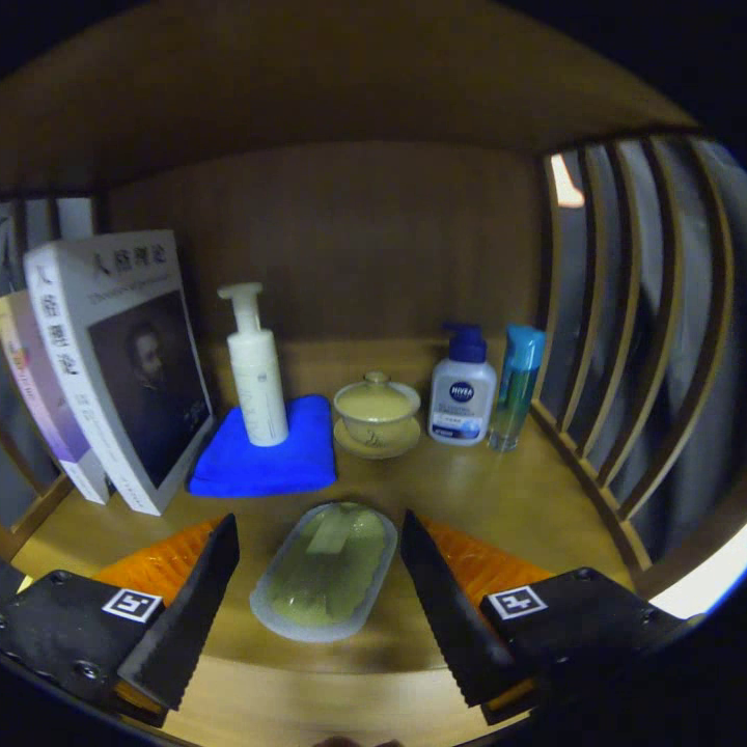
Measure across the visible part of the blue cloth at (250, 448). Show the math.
Real size: about 12.4 cm
Opposite edges: (202, 453), (331, 441)
Size in the image = sqrt((331 - 202)^2 + (453 - 441)^2) = 130 px
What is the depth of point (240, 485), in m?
0.280
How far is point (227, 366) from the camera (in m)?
0.403
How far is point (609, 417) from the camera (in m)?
0.212
